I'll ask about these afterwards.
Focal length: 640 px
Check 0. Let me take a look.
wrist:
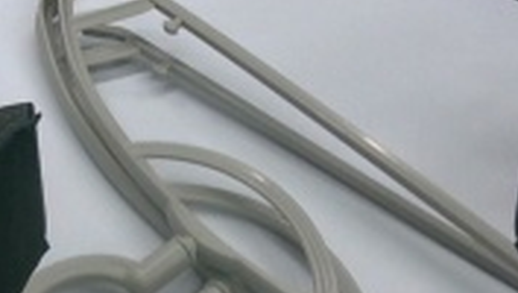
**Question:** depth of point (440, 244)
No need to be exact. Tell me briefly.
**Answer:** Estimated at 0.31 m.

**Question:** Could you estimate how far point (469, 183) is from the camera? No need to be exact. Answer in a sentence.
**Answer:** Its depth is about 0.35 m.

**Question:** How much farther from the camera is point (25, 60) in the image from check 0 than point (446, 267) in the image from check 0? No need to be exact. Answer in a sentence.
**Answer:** It's 0.05 m deeper.

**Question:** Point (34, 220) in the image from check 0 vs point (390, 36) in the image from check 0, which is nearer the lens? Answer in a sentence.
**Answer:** Point (34, 220) in the image from check 0 is the nearer one.

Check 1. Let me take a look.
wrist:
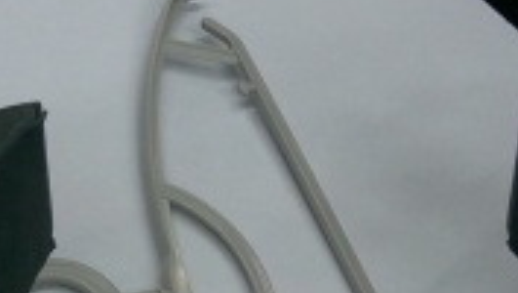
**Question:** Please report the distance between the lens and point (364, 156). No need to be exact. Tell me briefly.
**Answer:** About 0.40 m from the camera.

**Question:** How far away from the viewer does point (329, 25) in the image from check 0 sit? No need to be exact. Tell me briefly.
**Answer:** About 0.47 m.

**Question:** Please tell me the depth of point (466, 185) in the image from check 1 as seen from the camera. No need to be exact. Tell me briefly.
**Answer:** Roughly 0.42 m from the viewpoint.

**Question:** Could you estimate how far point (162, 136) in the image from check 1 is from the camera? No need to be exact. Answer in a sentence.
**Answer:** I'd say 0.35 m.

